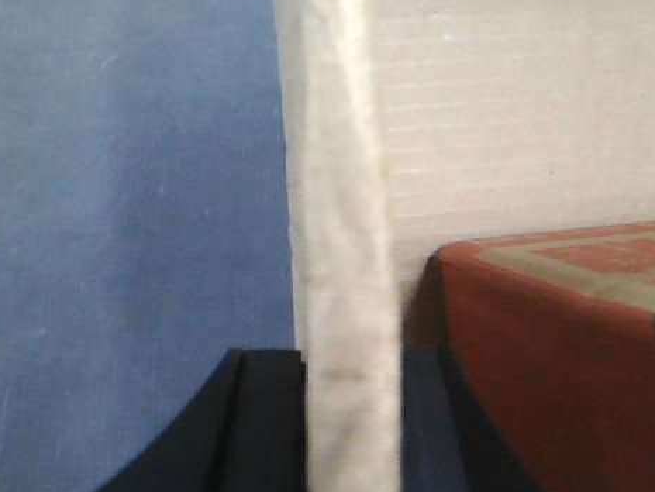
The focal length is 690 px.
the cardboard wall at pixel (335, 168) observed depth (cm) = 7.5
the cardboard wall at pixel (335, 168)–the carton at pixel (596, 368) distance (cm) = 10.6
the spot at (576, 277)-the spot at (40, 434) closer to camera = spot at (576, 277)
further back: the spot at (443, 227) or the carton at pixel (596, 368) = spot at (443, 227)
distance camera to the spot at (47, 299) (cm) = 49.1
